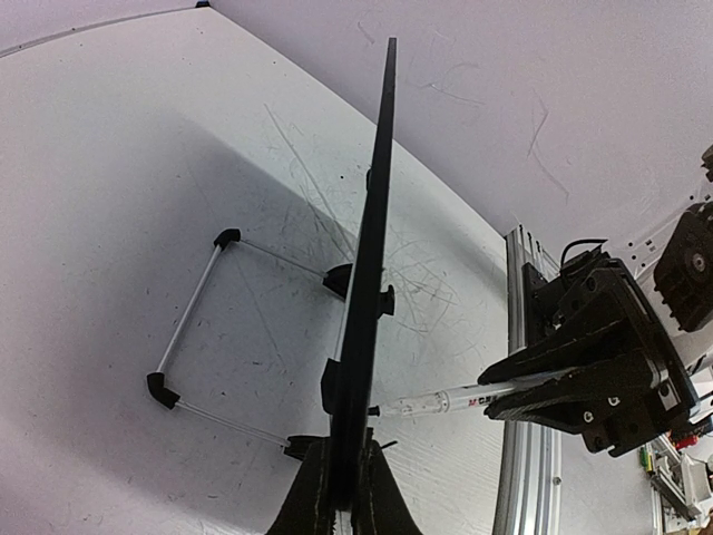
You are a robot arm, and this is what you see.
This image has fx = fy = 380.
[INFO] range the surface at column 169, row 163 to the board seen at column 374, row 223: 0.296 m
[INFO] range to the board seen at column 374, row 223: 0.094 m
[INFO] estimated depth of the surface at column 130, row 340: 0.220 m
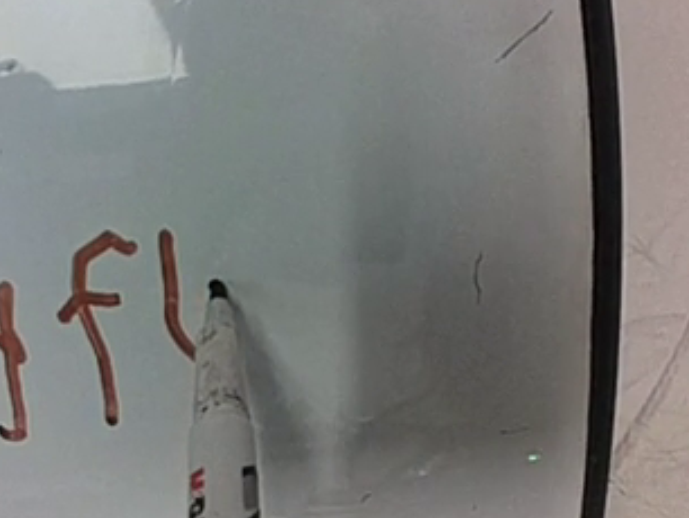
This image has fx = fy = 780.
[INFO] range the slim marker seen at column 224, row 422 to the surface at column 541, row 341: 0.069 m
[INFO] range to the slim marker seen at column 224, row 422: 0.116 m
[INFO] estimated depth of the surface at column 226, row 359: 0.131 m
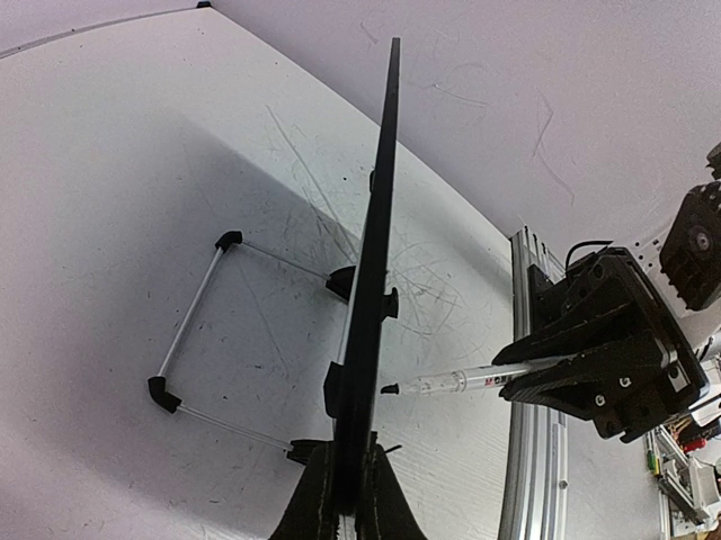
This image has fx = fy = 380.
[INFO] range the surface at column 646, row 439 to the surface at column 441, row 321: 0.632 m
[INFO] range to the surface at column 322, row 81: 0.621 m
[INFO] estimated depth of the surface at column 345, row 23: 0.557 m
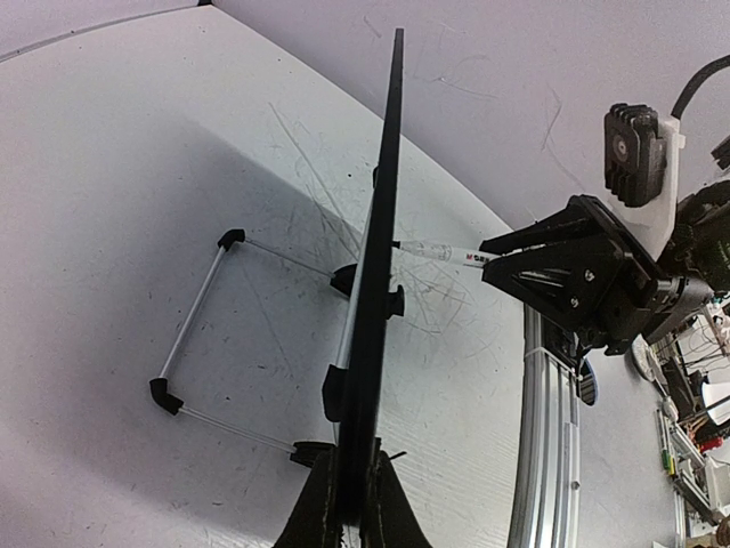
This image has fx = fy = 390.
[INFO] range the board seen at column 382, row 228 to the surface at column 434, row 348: 0.307 m
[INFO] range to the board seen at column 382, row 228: 0.092 m
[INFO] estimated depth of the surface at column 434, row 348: 0.377 m
